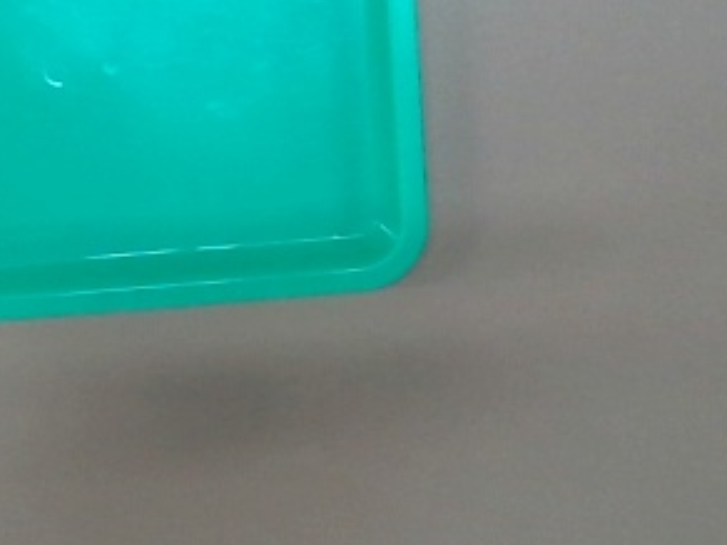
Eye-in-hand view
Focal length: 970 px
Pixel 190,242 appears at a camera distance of 542 mm.
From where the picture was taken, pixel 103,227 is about 536 mm away.
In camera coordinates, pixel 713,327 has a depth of 587 mm.
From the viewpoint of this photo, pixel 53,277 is 528 mm away.
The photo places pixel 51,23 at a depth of 506 mm.
